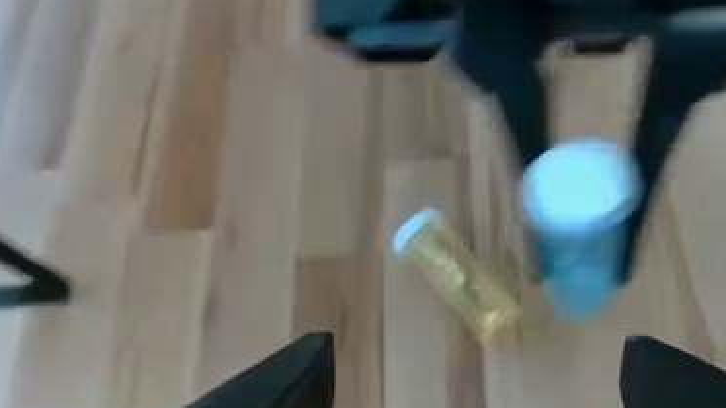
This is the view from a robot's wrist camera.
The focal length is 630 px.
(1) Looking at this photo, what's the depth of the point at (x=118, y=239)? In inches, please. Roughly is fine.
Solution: 13 in
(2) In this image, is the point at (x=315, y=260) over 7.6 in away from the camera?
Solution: yes
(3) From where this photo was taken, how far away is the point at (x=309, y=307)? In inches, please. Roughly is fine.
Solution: 12 in
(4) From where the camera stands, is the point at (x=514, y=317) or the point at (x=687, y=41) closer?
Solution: the point at (x=687, y=41)
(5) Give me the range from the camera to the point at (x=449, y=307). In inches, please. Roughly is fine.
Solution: 11 in
